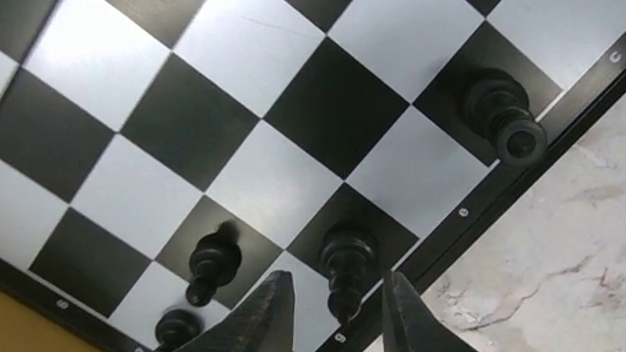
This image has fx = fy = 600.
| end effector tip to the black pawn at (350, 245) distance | 1.6 inches |
